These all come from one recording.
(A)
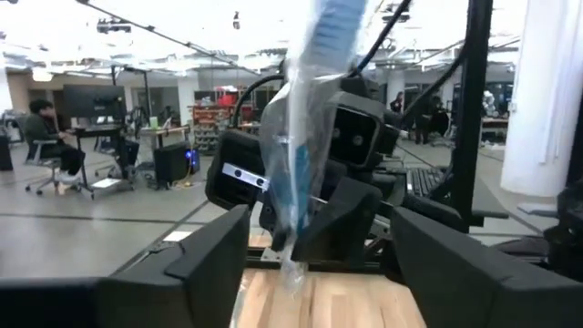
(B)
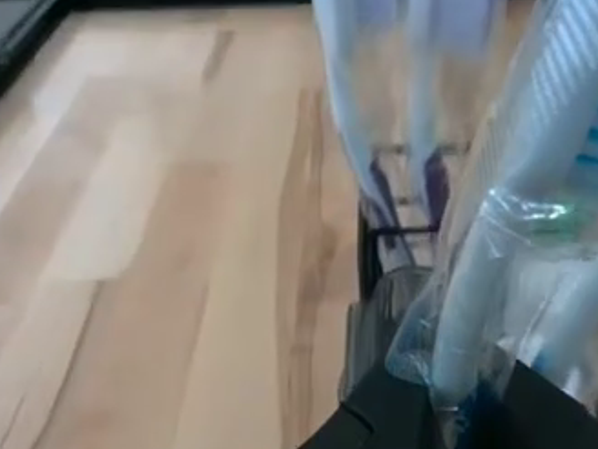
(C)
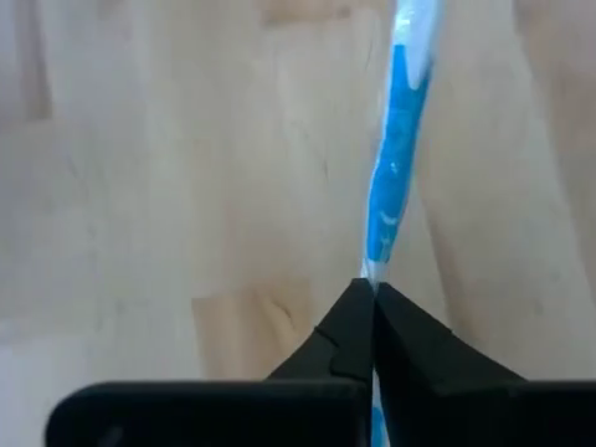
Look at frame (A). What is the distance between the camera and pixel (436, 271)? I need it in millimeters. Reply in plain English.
About 77mm.
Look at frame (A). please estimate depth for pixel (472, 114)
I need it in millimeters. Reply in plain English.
That's 526mm.
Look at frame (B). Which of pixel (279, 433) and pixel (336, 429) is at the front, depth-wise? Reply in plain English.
I'd say pixel (336, 429).
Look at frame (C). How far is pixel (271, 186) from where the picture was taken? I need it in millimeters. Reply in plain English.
Approximately 162mm.
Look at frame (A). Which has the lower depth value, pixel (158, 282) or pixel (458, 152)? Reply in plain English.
Pixel (158, 282).
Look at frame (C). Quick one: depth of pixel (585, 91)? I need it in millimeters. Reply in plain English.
Its depth is about 154mm.
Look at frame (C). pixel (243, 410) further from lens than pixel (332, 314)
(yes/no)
No
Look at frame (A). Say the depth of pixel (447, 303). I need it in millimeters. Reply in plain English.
Around 74mm.
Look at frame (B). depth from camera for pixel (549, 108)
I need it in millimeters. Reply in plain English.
Depth: 75mm.
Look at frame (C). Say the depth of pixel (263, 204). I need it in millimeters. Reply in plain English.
The camera is 162mm from pixel (263, 204).
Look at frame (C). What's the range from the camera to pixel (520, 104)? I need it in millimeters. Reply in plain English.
Roughly 156mm.
